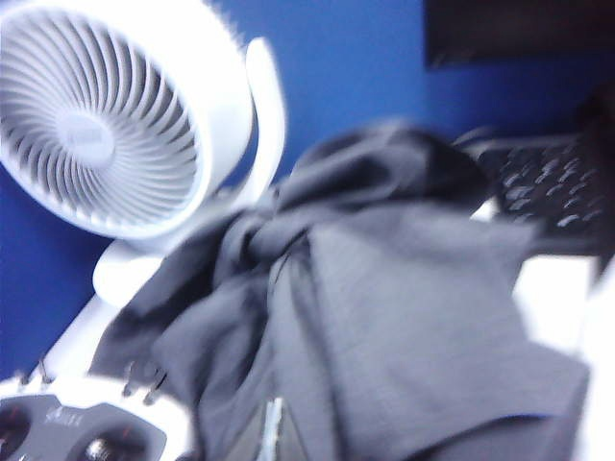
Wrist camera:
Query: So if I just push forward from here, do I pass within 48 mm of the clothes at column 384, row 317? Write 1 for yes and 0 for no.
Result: 0
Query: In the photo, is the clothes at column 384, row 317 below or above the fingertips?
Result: In the photo, the clothes at column 384, row 317 is above the fingertips.
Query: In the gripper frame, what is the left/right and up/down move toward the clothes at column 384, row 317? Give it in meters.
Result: You'd move 0.041 m to the right and 0.058 m down.
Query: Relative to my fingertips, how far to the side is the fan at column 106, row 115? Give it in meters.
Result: That's 0.161 m to the left.
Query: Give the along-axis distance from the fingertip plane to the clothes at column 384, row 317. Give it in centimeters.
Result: Something like 9.9 cm.
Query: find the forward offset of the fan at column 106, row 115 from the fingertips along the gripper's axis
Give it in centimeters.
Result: 28.6 cm or so.
